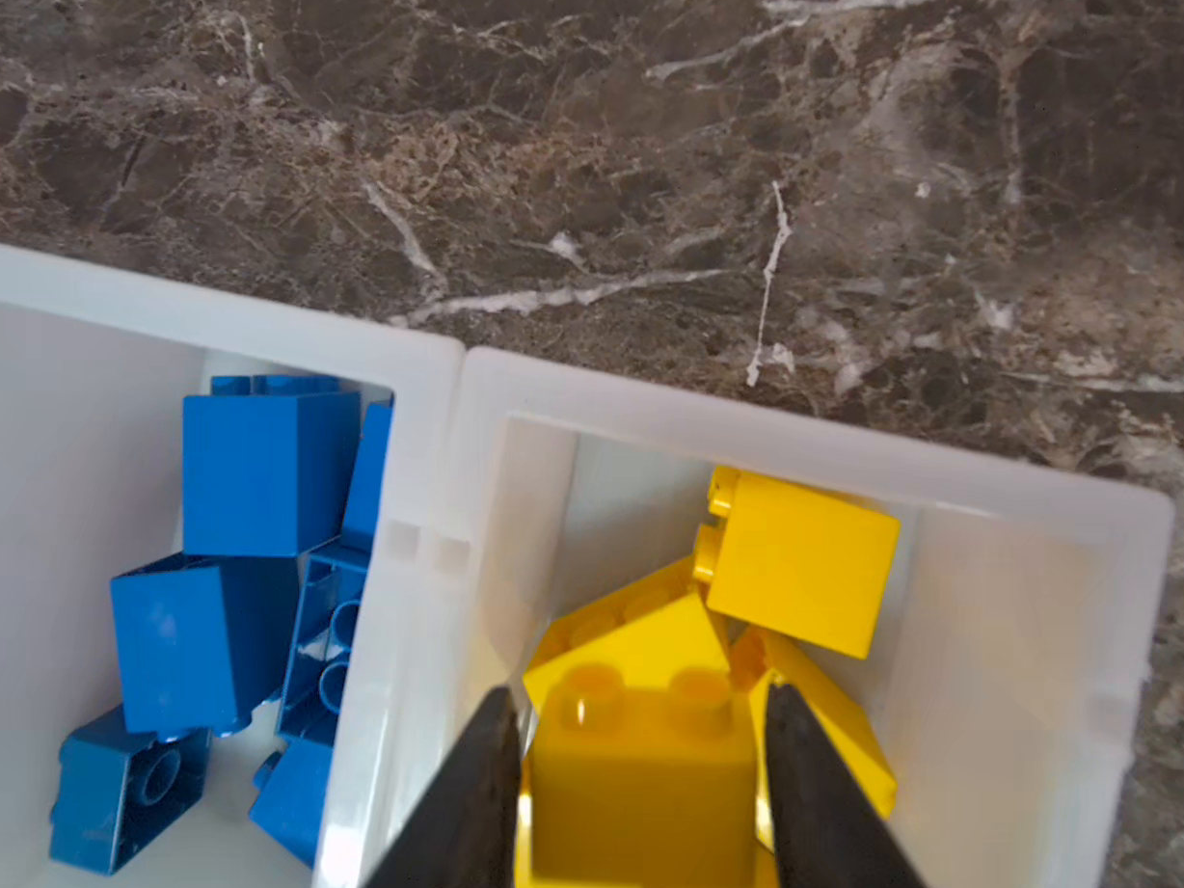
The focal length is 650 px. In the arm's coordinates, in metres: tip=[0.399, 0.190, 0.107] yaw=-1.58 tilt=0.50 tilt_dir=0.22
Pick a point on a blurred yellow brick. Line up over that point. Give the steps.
Blurred yellow brick: at (638, 803)
Going straight down, the gripper lands at: (631, 724)
Gap right in the image ≈ 0.003 m
Gap up in the image ≈ -0.004 m
Image right, in the arm's axes = (cos(yaw), sin(yaw)) = (cos(-1.58), sin(-1.58)) = (-0.009, -1.000)
Image up, in the arm's axes = (-sin(yaw), cos(yaw)) = (1.000, -0.009)
Move = gap right × image right + gap up × image up = 0.003 × (-0.009, -1.000) + (-0.004) × (1.000, -0.009) = (-0.004, -0.003) m
Target = tip + move = (0.399, 0.190) + (-0.004, -0.003) = (0.395, 0.187) m
Length of the move = √((-0.004)² + (-0.003)²) = 0.005 m
Already lined up (within 0.02 m)? 0.005 < 0.02, so yes
